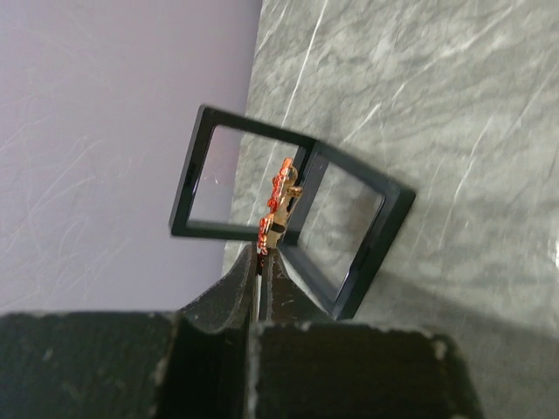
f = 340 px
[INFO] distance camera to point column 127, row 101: 285 mm
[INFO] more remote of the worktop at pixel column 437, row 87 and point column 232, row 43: point column 232, row 43
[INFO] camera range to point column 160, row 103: 299 mm
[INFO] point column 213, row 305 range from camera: 82 mm
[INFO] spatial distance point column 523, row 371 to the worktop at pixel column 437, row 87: 106 mm
